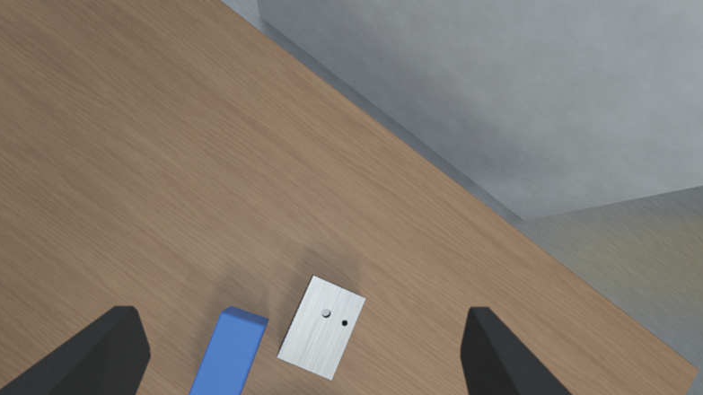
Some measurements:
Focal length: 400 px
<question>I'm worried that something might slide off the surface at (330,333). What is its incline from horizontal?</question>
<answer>0°.</answer>
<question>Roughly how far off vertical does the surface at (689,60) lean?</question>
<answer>0°.</answer>
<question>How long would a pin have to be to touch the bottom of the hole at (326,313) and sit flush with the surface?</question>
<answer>0.016 m.</answer>
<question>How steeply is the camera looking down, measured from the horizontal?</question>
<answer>78°.</answer>
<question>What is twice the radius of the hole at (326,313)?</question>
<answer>0.008 m.</answer>
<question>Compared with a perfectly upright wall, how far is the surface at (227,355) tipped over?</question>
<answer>90°.</answer>
